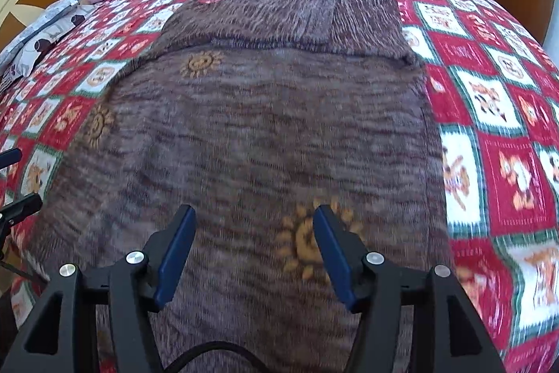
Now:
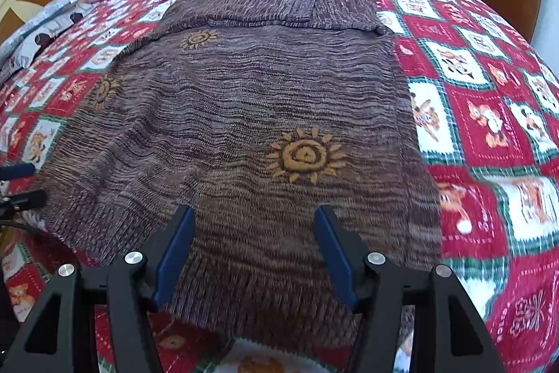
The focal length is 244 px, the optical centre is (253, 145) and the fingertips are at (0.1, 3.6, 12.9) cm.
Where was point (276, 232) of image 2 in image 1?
[285, 338]
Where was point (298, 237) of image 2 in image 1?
[306, 344]
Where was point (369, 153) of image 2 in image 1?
[394, 236]
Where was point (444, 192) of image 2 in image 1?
[465, 286]
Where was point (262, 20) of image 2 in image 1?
[273, 41]
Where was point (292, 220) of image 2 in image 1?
[302, 326]
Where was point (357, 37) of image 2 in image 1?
[384, 69]
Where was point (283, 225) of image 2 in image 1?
[292, 331]
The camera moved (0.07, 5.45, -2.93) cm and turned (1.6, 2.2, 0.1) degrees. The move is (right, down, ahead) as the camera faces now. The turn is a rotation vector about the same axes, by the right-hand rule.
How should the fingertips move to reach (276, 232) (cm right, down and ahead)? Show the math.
In image 1: (285, 338)
Lens distortion: too large to triangulate
Estimated depth ≈ 12.3 cm
Right of the camera ≈ 1.2 cm
Down from the camera ≈ 4.6 cm
Offset = (right, down, depth) − fingertips = (1.2, 4.6, 12.3) − (0.1, 3.6, 12.9) = (1.1, 1.0, -0.6) cm
Between the fingers? yes
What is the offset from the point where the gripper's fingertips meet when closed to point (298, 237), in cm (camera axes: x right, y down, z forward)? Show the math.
In image 1: (306, 344)
Lens distortion: too large to triangulate
Estimated depth ≈ 11.8 cm
Right of the camera ≈ 2.3 cm
Down from the camera ≈ 4.8 cm
Offset = (right, down, depth) − fingertips = (2.3, 4.8, 11.8) − (0.1, 3.6, 12.9) = (2.2, 1.2, -1.1) cm
Between the fingers? maybe
